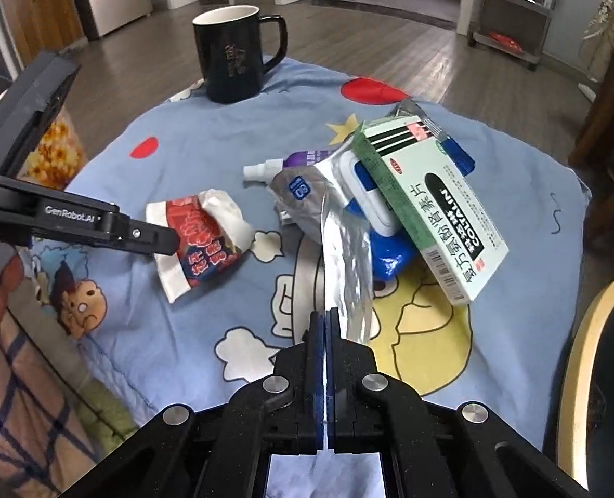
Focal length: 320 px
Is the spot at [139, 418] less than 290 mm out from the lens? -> yes
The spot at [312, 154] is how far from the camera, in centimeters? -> Maybe 25.7 cm.
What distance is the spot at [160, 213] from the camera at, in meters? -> Roughly 0.240 m.
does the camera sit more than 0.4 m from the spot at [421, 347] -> no
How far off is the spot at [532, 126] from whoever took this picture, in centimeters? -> Approximately 72.0 cm.
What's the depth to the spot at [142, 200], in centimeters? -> Maybe 27.2 cm.
